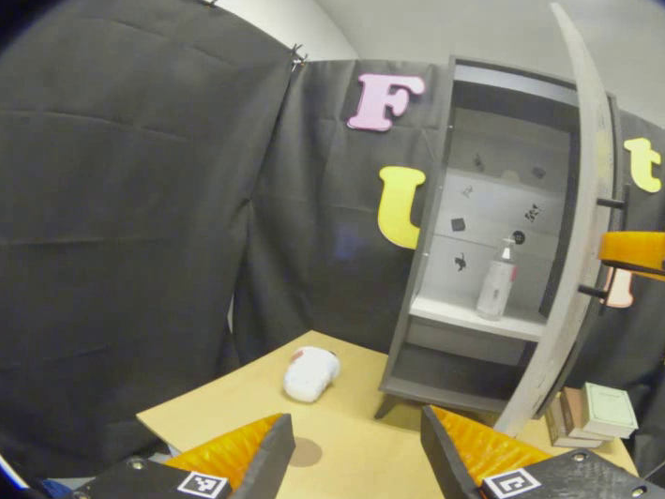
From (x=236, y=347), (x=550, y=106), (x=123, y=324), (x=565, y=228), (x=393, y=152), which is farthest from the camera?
(x=236, y=347)

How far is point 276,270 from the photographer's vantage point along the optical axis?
1.215 m

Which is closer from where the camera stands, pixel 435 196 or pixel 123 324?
pixel 435 196

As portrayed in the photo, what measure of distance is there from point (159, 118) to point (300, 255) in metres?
0.789

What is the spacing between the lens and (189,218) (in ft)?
3.140

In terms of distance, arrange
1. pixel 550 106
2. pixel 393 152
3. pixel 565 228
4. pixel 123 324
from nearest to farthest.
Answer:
pixel 550 106 → pixel 565 228 → pixel 123 324 → pixel 393 152

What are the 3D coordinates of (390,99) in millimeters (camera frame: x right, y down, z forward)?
(220, -690, 1053)

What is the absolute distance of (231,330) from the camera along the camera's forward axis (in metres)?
1.276

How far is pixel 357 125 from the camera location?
1107 millimetres

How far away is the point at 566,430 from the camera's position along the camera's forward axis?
1.371ft

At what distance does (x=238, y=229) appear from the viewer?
1.189 m

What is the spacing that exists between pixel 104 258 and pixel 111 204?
17.5 cm

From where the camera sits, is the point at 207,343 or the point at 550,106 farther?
the point at 207,343

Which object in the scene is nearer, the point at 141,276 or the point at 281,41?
the point at 141,276

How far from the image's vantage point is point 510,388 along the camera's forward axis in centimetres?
59.4

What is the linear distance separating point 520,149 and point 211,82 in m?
1.067

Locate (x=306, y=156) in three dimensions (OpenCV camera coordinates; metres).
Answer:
(-0.114, -0.440, 1.187)

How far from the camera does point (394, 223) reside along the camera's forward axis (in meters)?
1.031

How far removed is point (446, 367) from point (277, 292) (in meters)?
0.751

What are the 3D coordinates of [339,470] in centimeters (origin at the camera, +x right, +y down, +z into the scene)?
(0.1, 48.6, 43.1)

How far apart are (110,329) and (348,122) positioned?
1207 millimetres

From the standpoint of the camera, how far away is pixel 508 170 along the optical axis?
2.374 feet

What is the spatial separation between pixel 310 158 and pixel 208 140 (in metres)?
0.427
